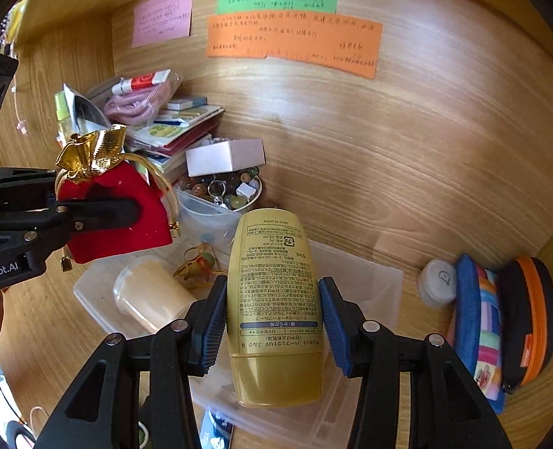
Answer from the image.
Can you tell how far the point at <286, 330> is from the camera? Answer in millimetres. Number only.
91
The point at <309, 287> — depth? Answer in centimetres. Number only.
10.9
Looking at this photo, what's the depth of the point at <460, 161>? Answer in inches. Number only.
7.1
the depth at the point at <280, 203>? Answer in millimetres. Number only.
329
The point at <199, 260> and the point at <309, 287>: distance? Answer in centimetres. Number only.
16.8
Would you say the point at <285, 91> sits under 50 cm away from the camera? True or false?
True.
